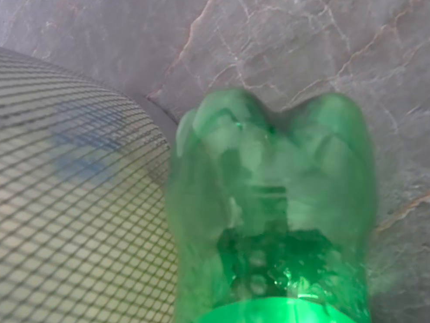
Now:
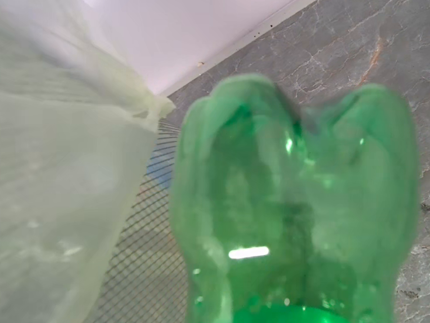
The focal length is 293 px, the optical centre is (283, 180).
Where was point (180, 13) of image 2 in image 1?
out of view
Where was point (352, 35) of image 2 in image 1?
out of view
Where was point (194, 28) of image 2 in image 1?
out of view
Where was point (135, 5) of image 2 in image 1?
out of view
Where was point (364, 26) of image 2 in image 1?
out of view
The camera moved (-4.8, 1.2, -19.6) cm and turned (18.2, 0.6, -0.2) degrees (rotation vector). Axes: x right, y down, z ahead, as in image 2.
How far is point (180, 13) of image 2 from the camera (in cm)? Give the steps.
Same point in image 1: out of view, so can't triangulate
Depth ≈ 39.5 cm
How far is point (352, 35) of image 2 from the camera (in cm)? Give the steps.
Same point in image 1: out of view, so can't triangulate
Depth ≈ 35.0 cm
